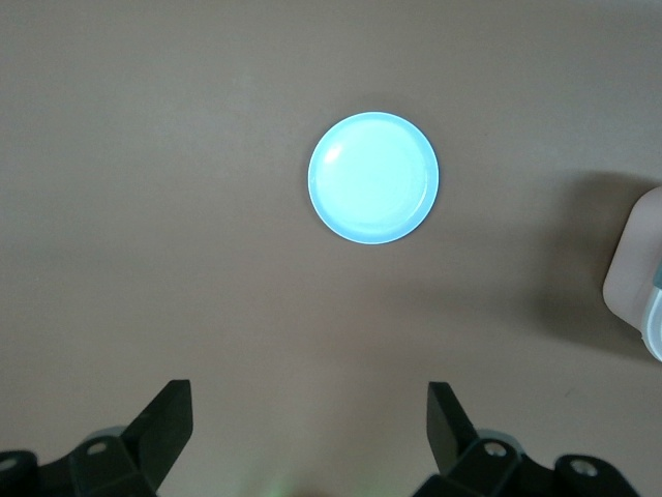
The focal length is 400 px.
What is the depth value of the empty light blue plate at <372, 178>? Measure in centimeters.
~58 cm
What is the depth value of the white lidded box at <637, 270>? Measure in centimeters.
~50 cm
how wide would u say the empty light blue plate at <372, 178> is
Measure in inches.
~7 in
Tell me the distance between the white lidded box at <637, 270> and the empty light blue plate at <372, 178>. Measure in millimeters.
~362 mm
